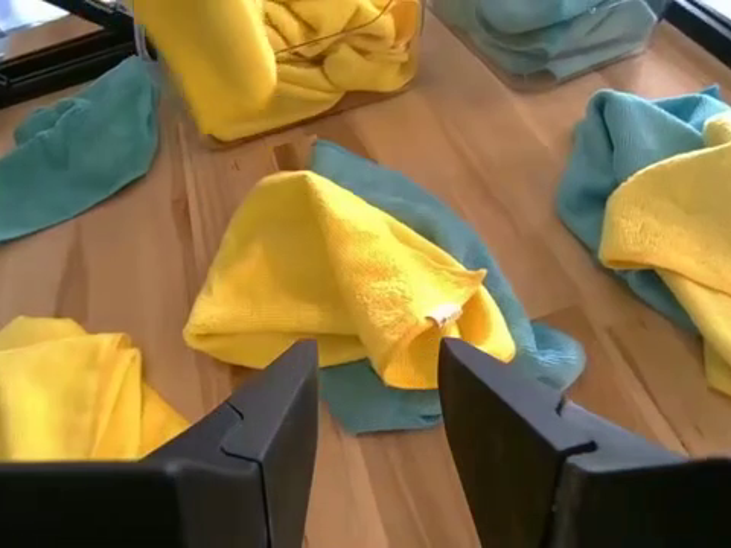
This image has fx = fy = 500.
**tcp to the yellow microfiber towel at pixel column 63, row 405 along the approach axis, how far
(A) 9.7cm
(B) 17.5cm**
B

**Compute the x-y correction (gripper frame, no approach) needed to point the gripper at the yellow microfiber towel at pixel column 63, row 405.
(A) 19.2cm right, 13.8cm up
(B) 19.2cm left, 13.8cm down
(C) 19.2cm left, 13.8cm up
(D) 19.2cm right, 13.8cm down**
B

